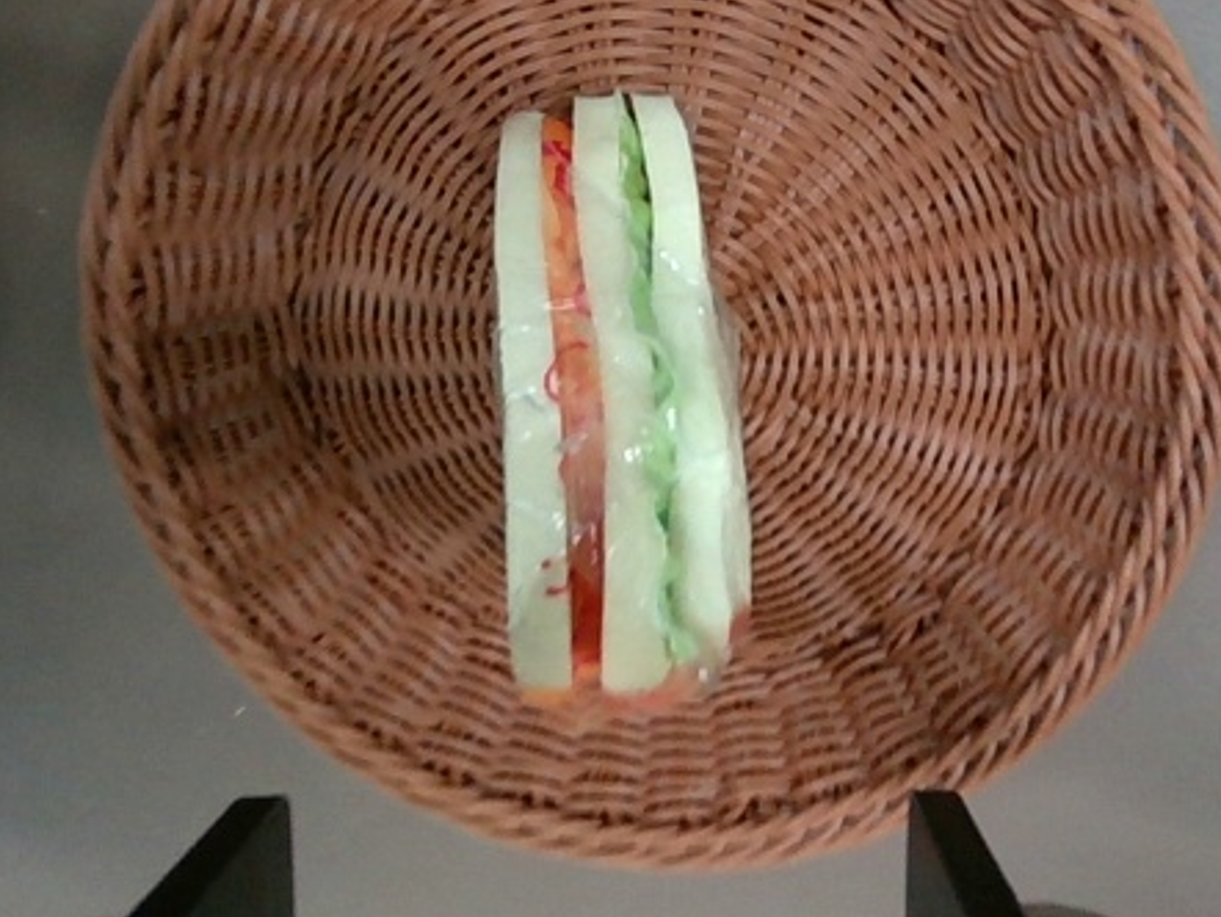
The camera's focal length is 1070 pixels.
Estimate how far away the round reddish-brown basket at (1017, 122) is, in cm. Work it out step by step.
True span ≈ 28.9 cm
Edges: (148, 534), (1181, 57)
Span in pixels = √((1181 − 148)² + (534 − 57)²) = 1138 px
Depth = focal length × true span / span in pixels = 1070 × 28.9 / 1138 = 27.2 cm
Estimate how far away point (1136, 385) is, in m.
0.276
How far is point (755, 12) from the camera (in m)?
0.284
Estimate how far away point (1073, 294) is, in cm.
29.5
